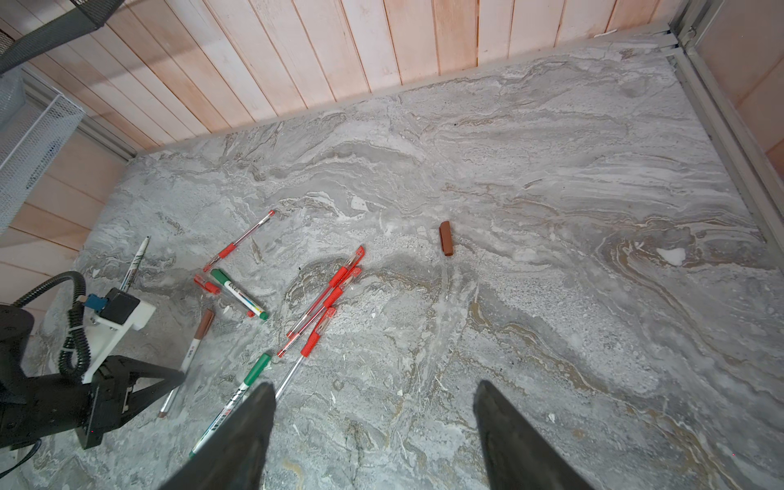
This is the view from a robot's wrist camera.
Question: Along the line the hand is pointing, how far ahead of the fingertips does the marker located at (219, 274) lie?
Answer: 312 millimetres.

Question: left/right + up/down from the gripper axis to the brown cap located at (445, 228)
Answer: Right 95 millimetres / down 56 millimetres.

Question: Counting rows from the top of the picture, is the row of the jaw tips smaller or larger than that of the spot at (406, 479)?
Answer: Smaller.

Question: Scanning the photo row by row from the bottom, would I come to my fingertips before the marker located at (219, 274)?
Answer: Yes.

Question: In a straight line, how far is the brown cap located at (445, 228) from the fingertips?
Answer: 277 millimetres.

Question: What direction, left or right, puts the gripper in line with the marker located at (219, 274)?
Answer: Left.

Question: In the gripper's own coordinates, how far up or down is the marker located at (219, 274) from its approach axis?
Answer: Down 156 millimetres.

